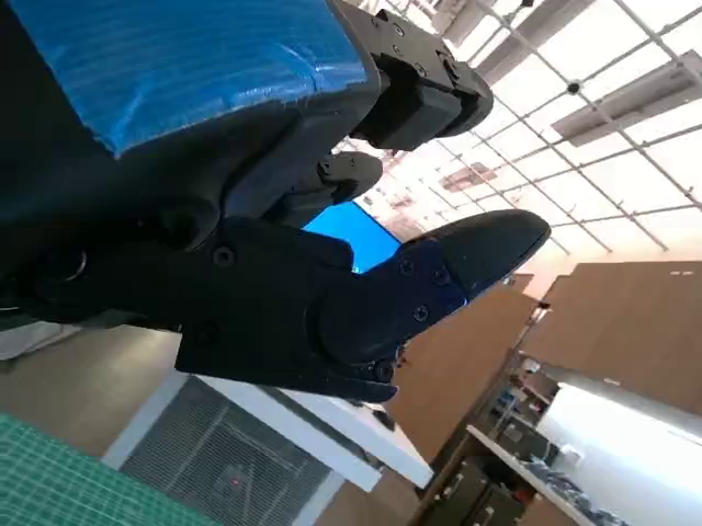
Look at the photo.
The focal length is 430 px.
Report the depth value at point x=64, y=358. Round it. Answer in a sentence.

Point x=64, y=358 sits about 64 inches away.

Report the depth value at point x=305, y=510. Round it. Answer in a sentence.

Point x=305, y=510 sits about 40 inches away.

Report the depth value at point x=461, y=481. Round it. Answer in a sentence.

Point x=461, y=481 sits about 93 inches away.

